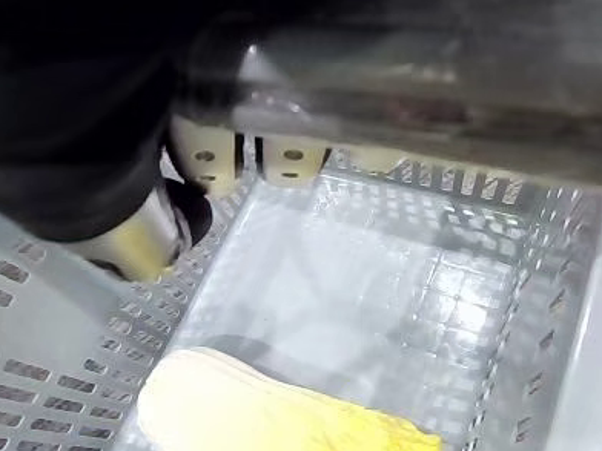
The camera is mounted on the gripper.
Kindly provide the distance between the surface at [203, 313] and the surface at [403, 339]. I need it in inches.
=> The segment joining the surface at [203, 313] and the surface at [403, 339] has a length of 6.4 inches.
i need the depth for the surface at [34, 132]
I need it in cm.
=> The distance between the lens and the surface at [34, 132] is 5.5 centimeters.
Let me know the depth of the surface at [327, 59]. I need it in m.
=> The surface at [327, 59] is at a depth of 0.062 meters.
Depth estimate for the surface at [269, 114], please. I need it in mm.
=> The distance from the camera to the surface at [269, 114] is 68 millimeters.
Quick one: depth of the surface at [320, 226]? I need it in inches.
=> The surface at [320, 226] lies at roughly 16.3 inches from the camera.
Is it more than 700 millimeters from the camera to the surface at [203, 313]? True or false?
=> false
